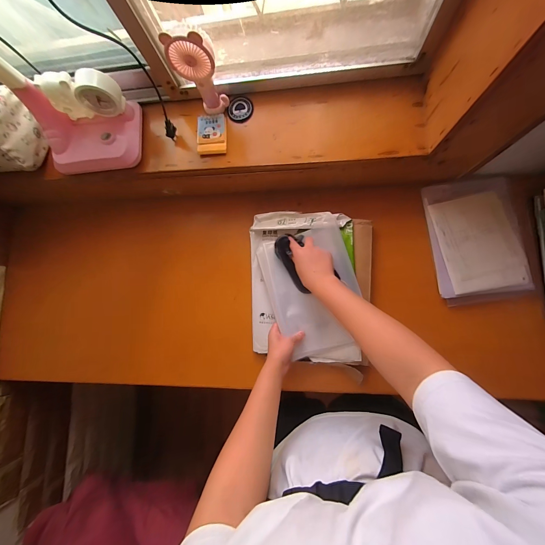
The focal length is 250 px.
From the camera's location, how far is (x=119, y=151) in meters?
0.56

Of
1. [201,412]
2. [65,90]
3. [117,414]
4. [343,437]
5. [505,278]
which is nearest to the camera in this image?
[343,437]

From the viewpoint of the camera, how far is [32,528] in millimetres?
774

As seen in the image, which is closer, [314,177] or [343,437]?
[343,437]

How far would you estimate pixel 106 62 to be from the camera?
1.680 ft

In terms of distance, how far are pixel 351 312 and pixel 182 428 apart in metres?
1.32

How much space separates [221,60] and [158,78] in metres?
0.20

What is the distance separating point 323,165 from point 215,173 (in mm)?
236

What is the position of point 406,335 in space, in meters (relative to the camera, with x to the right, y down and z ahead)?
(0.191, 0.090, 0.361)

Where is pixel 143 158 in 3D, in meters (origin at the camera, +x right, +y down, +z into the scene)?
(-0.302, -0.267, 0.596)

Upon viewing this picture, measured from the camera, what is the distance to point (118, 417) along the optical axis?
3.779 feet

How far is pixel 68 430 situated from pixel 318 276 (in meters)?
1.11

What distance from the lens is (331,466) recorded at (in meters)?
0.37

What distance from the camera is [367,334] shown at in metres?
0.39

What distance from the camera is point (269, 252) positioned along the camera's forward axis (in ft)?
2.01

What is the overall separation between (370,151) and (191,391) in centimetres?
141.9

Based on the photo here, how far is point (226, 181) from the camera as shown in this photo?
588 mm

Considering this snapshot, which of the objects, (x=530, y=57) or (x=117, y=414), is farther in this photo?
(x=117, y=414)

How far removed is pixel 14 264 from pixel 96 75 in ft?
2.02

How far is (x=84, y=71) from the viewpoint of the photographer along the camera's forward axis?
1.595ft

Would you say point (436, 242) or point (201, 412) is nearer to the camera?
point (436, 242)

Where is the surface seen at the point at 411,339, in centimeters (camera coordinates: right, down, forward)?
(19.4, 9.4, 35.6)

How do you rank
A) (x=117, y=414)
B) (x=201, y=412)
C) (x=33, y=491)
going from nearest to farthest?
1. (x=33, y=491)
2. (x=117, y=414)
3. (x=201, y=412)
